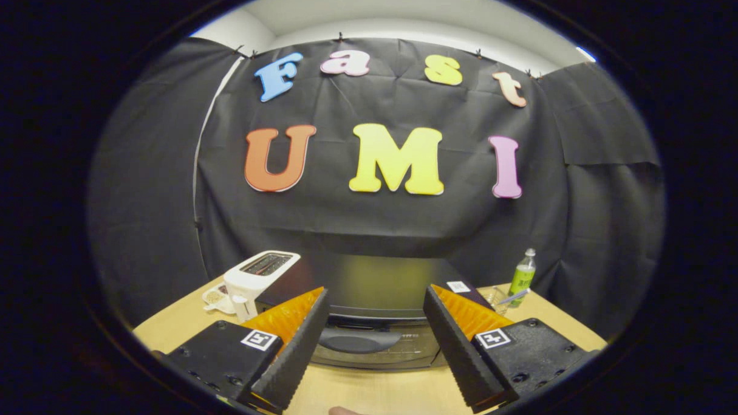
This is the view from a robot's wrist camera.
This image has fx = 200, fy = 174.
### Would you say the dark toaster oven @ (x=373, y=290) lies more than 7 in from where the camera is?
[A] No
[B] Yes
B

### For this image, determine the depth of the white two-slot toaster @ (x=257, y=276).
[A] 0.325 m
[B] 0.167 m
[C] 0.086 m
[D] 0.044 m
A

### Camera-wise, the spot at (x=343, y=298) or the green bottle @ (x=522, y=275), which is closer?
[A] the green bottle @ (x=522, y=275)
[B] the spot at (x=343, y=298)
B

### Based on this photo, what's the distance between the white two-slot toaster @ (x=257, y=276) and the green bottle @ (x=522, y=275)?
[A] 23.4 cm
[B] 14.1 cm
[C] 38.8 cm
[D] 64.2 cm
D

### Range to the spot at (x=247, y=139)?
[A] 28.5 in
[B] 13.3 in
A

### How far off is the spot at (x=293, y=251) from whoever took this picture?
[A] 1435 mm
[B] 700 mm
B

